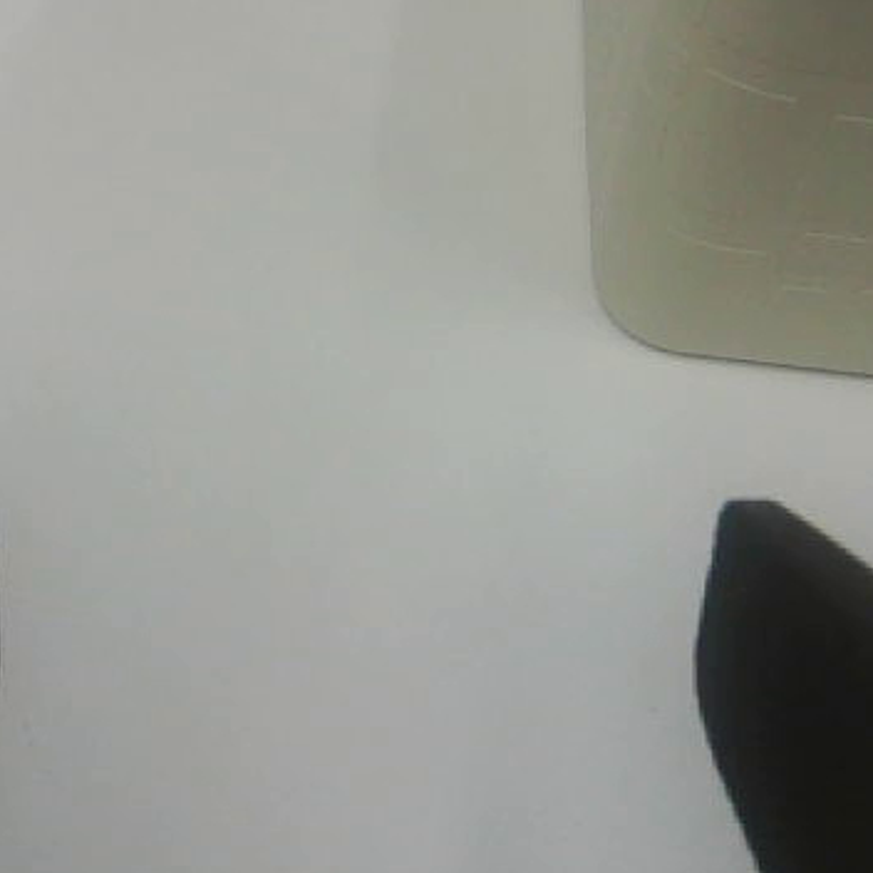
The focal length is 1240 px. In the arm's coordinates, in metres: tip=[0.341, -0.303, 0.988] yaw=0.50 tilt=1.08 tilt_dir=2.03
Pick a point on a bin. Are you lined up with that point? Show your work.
Bin: pixel (846, 137)
Spot straight below the gripper: below the image
Error right in the image ≈ 0.151 m
Error up in the image ≈ 0.197 m
Image right, in the arm's axes = (cos(yaw), sin(yaw)) = (cos(0.50), sin(0.50)) = (0.878, 0.479)
Image up, in the arm's axes = (-sin(yaw), cos(yaw)) = (-0.479, 0.878)
Move = error right * image right + error up * image up = 0.151 * (0.878, 0.479) + 0.197 * (-0.479, 0.878) = (0.038, 0.245) m
New position = tip + move = (0.341, -0.303) + (0.038, 0.245) = (0.379, -0.058) m
Distance to move = sqrt(0.038^2 + 0.245^2) = 0.248 m
Lined up (within 0.02 m)? 0.248 >= 0.02, so no
